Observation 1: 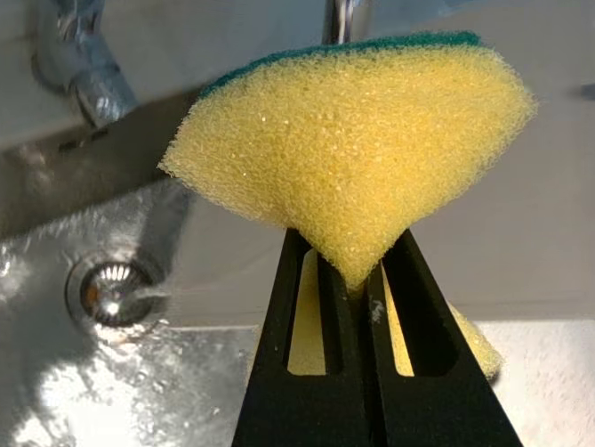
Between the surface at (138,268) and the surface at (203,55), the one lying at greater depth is the surface at (138,268).
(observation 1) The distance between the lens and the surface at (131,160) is 0.60 metres.
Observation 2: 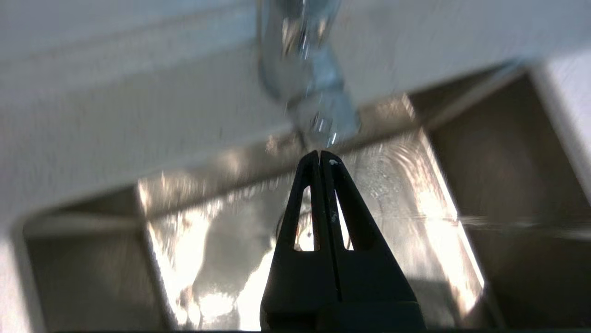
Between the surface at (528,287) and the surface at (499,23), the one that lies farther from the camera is the surface at (528,287).
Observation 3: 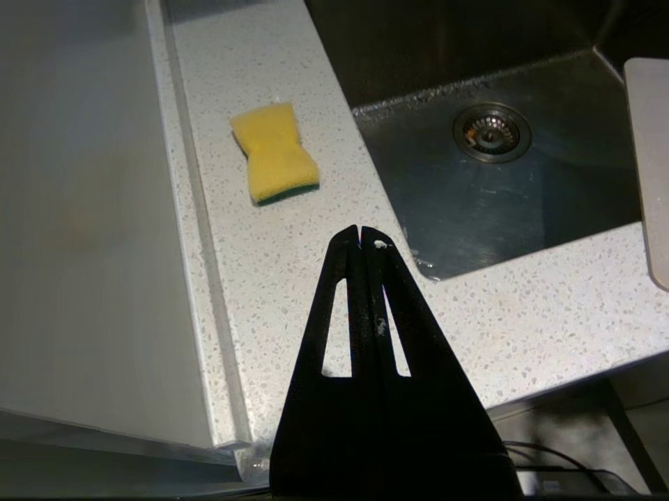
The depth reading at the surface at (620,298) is 0.34 metres.
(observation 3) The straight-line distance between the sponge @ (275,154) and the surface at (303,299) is 0.13 metres.
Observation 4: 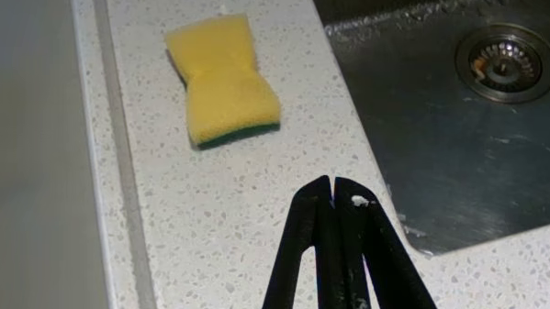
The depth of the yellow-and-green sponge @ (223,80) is 0.40 metres.
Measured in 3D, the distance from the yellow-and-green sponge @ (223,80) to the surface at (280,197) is 0.09 metres.
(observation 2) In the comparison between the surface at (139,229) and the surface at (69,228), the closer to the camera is the surface at (69,228).
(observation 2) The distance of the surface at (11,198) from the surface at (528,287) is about 0.52 metres.
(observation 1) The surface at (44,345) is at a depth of 0.60 metres.
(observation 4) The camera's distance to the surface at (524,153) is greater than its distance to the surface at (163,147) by 0.21 metres.
